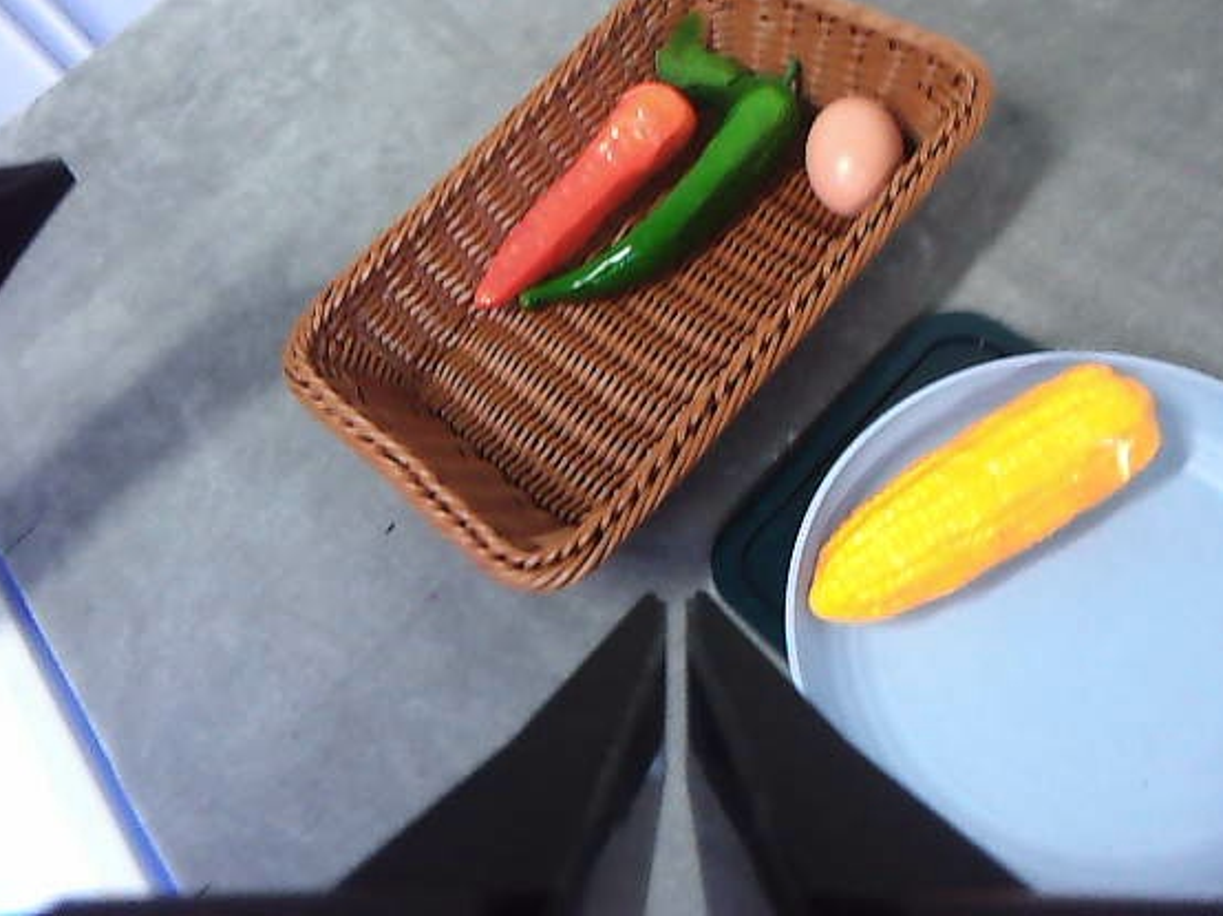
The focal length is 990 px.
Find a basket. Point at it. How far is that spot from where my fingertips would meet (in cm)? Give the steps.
Where the fingertips would meet: at (678, 622), depth ≈ 12.3 cm
Basket: at (455, 497), depth ≈ 37.8 cm
Forward = object depth - fingertip depth = 37.8 - 12.3 = 25.5 cm
Right of the fingertips ≈ -8.3 cm
Down from the fingertips ≈ 1.4 cm
Straight-line distance = √(forward² + right² + down²) = √(25.5² + (-8.3)² + 1.4²) = 26.9 cm
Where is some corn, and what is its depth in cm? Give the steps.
Location: (985, 488)
Edges: (810, 606), (1148, 393)
Apparent size = √((1148 - 810)² + (606 - 393)²) = 400 px
Physical size ≈ 13.7 cm
Distance = focal length × physical size / apparent size = 990 × 13.7 / 400 = 33.9 cm
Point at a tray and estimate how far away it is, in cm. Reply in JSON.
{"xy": [824, 458], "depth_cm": 40.7}
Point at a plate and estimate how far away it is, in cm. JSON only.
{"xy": [1184, 740], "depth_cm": 32.3}
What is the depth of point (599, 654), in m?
0.10
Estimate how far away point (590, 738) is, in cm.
8.4
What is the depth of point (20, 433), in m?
0.54
